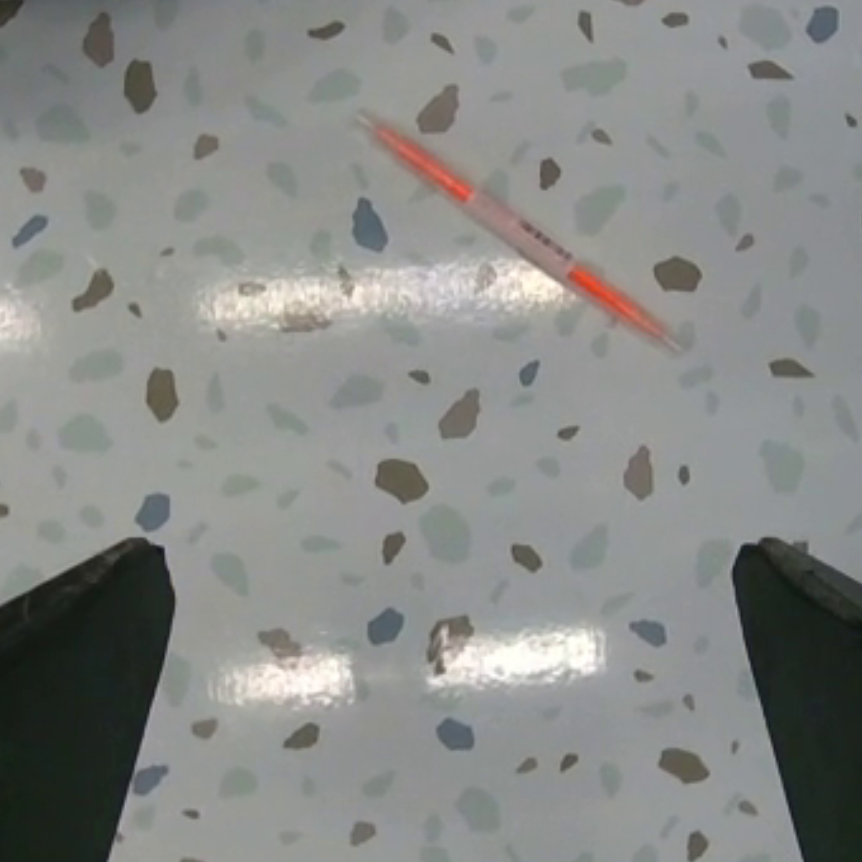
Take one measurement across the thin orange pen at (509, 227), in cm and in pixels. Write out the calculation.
Physical span ≈ 15.6 cm
Endpoints: (360, 116), (677, 352)
Apparent span = √((677 − 360)² + (352 − 116)²) = 395 px
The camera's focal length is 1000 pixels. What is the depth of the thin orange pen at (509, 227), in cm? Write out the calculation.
Depth = focal length × physical span / apparent span = 1000 × 15.6 / 395 = 39.5 cm
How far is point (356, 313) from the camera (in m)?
0.39
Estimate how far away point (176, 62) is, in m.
0.38
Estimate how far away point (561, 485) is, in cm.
39.6
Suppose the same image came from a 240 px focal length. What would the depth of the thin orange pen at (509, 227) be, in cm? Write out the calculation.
Depth = focal length × physical span / apparent span = 240 × 15.6 / 395 = 9.5 cm
